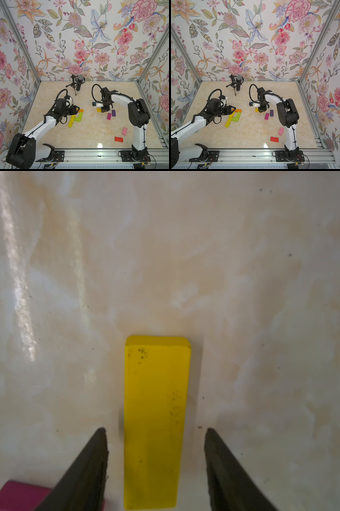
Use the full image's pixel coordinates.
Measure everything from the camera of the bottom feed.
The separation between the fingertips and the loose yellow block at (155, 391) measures 0.026m.
